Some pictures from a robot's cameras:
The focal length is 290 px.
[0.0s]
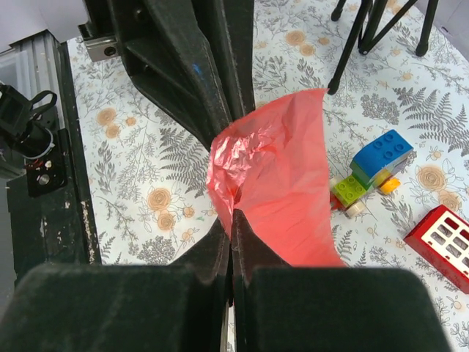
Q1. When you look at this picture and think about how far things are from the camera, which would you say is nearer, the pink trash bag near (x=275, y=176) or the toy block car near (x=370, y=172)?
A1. pink trash bag

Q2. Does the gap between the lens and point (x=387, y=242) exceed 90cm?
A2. No

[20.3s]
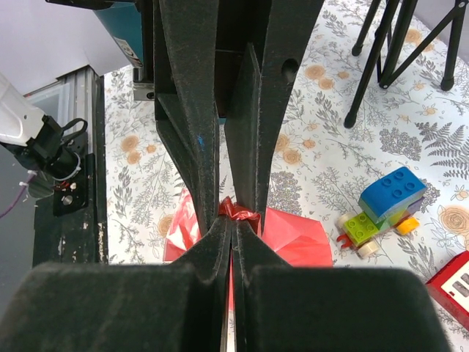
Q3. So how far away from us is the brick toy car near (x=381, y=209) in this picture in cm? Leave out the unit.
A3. 30.7

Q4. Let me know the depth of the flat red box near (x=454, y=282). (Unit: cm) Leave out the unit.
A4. 33.3

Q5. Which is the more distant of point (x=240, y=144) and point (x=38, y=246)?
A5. point (x=38, y=246)

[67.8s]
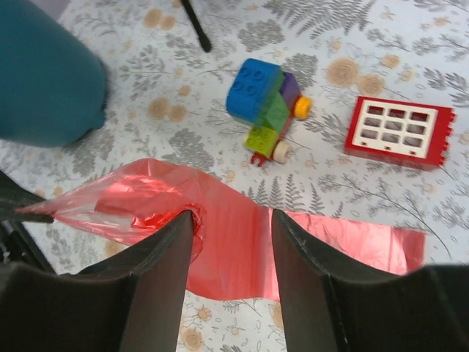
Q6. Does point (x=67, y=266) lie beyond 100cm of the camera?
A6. No

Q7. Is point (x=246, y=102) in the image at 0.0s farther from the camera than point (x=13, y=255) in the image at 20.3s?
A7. No

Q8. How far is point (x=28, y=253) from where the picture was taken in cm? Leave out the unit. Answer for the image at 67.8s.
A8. 53.0

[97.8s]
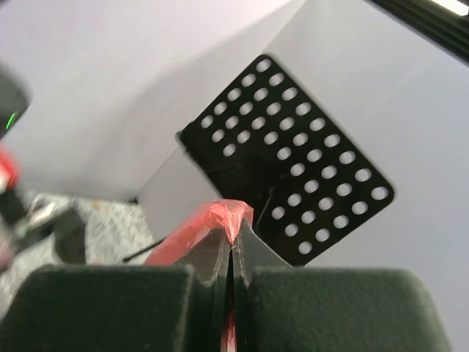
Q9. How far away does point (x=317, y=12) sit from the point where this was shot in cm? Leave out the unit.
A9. 82.3

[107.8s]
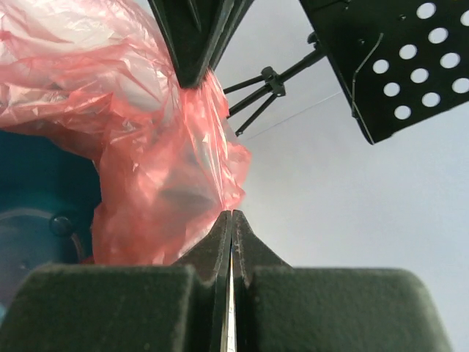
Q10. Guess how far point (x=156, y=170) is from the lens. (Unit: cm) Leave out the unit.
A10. 20.6

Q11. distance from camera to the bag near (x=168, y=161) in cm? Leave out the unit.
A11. 20.3

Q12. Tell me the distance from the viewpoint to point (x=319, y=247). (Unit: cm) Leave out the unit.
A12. 73.4

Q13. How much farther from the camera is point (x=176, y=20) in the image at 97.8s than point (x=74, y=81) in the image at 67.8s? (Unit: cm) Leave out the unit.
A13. 25.4

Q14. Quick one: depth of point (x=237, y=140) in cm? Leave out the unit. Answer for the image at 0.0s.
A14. 12.5

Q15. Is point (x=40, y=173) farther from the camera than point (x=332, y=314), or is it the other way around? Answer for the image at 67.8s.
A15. point (x=40, y=173)

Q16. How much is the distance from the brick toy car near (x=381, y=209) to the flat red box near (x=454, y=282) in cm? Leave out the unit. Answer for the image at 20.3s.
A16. 13.6

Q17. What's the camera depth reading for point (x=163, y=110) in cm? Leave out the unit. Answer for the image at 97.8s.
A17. 88.3

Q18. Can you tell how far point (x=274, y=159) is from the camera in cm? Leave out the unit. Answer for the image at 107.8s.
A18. 80.8

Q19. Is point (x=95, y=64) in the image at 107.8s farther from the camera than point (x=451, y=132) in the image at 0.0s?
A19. No

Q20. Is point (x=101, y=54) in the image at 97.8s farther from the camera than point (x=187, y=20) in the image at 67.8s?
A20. Yes

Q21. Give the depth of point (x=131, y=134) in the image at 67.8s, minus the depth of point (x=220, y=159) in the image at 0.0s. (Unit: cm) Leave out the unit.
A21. 36.6

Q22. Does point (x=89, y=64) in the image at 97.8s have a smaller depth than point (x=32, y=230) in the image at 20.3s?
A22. No

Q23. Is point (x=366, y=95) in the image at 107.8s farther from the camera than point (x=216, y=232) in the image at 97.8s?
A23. Yes

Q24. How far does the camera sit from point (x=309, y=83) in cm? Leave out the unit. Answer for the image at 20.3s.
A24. 56.7

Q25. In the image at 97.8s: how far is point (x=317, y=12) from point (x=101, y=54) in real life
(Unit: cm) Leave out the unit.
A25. 60.1

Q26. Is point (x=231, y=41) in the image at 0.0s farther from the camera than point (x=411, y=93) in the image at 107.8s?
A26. No

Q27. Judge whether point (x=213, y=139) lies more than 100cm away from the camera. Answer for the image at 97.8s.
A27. No

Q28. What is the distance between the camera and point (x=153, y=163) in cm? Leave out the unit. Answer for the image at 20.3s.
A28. 55.5

